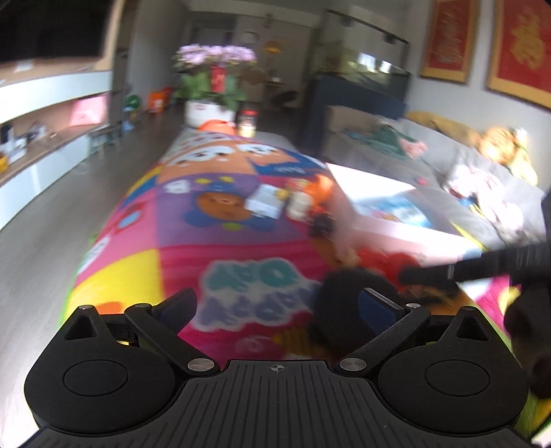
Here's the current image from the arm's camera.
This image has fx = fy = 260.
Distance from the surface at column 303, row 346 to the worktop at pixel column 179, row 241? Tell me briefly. Around 178 millimetres, point to point.
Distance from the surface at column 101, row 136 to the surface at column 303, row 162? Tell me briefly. Around 2131 millimetres, point to point.
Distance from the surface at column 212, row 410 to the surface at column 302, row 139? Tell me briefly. Around 2505 millimetres, point to point.
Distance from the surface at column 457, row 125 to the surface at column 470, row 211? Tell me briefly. Around 911 millimetres, point to point.
